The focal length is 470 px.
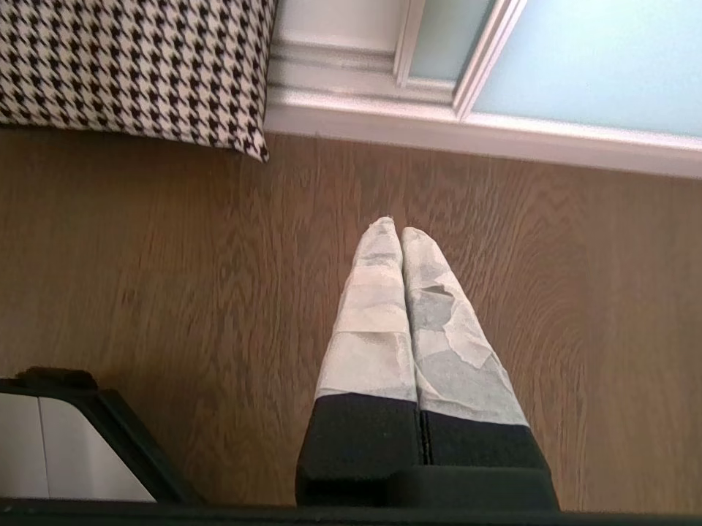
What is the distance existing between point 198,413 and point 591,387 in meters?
0.549

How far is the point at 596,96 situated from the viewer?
1.785 ft

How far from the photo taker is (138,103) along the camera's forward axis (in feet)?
1.676

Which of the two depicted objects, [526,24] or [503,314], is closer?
[526,24]

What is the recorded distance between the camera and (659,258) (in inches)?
27.67

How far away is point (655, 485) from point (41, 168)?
0.967 metres

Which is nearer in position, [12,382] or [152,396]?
[12,382]

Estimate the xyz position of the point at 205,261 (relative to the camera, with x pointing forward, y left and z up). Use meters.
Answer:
(0.642, 0.196, 0.002)

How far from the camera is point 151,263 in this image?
63.6 cm

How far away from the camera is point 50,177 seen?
644 mm

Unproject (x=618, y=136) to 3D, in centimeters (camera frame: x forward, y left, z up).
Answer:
(62.0, -35.5, 16.7)

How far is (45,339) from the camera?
0.614 metres

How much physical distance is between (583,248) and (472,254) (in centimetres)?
17.2

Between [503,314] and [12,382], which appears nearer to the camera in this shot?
[12,382]

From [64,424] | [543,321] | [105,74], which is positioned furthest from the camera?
[543,321]

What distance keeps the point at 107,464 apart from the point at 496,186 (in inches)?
23.11

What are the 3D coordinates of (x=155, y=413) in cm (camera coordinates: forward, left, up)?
(60.9, 25.1, -19.4)

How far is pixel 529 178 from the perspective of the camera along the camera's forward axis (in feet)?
2.299

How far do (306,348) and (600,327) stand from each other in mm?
429

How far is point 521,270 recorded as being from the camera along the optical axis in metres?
0.684

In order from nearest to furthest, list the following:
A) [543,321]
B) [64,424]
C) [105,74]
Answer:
[64,424] < [105,74] < [543,321]

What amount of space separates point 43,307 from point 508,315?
24.86 inches

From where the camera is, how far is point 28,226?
634 mm
